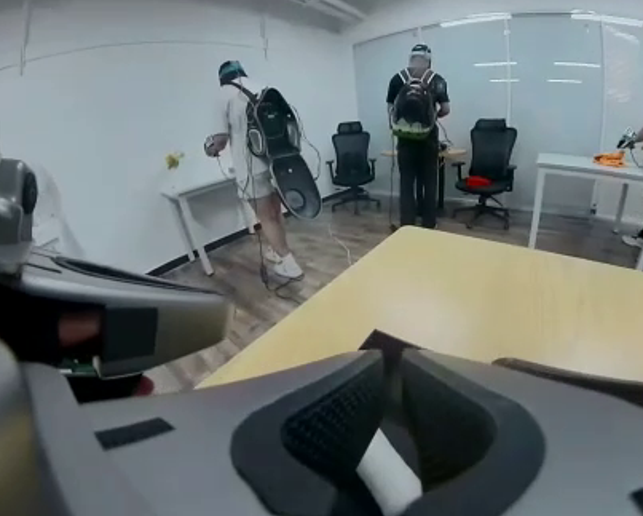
> Compute the depth of the point at (x=503, y=315) in camera coordinates. In feet, please.
0.7 ft
> Does the point at (x=217, y=211) lie farther from the camera than the point at (x=608, y=250)?
yep
> I want to know how far the point at (x=468, y=34) is from the camera. In feet, please.
5.4 ft
> What's the spatial distance between the point at (x=429, y=192) and the point at (x=576, y=357) in feet?
6.2 ft
> The point at (x=576, y=357) vs the point at (x=429, y=192): is the first one farther from the camera?
nope
